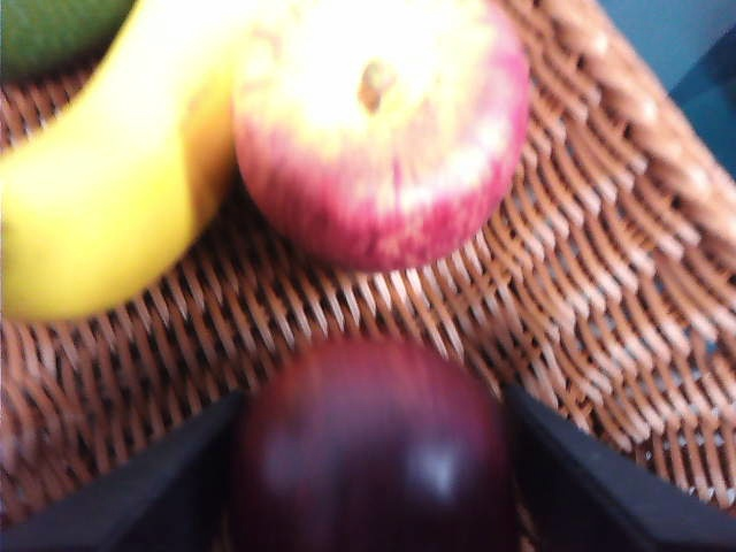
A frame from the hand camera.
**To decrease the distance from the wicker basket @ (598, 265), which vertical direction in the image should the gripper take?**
up

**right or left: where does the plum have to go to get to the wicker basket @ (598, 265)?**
right

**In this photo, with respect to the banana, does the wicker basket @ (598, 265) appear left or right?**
right

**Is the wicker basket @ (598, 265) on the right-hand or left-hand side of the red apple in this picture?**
right

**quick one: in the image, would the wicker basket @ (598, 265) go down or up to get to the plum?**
down

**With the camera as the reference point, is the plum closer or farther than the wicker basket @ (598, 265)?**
closer

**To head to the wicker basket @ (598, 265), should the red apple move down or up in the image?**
down

